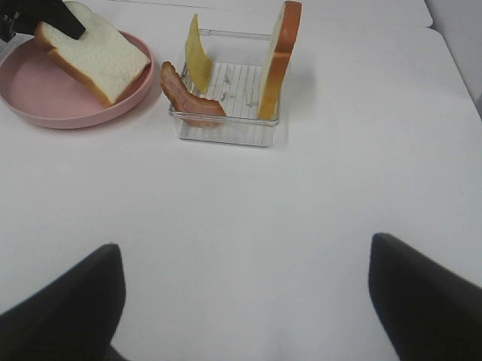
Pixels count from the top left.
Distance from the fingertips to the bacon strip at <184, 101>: 0.372 m.
